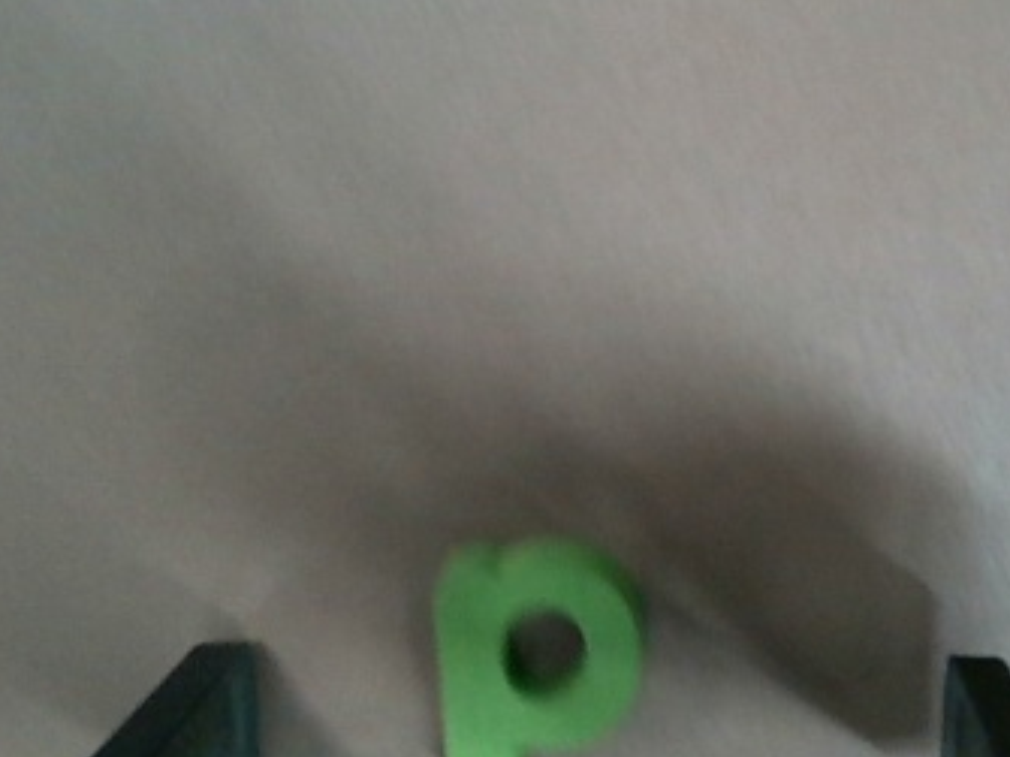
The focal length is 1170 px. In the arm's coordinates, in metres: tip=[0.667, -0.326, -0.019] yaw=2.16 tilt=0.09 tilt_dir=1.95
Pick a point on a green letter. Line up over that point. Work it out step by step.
Green letter: at (541, 665)
Going straight down, the gripper lands at: (602, 711)
Gap right in the image: about -0.007 m
Gap up in the image: about 0.012 m
Image right, in the arm's axes = (cos(yaw), sin(yaw)) = (cos(2.16), sin(2.16)) = (-0.556, 0.831)
Image up, in the arm's axes = (-sin(yaw), cos(yaw)) = (-0.831, -0.556)
Move = gap right * image right + gap up * image up = -0.007 * (-0.556, 0.831) + 0.012 * (-0.831, -0.556) = (-0.006, -0.012) m
Target = tip + move = (0.667, -0.326) + (-0.006, -0.012) = (0.661, -0.338) m
Length of the move = sqrt((-0.006)^2 + (-0.012)^2) = 0.013 m
Lined up before moving (within 0.02 m)? 0.013 < 0.02, so yes
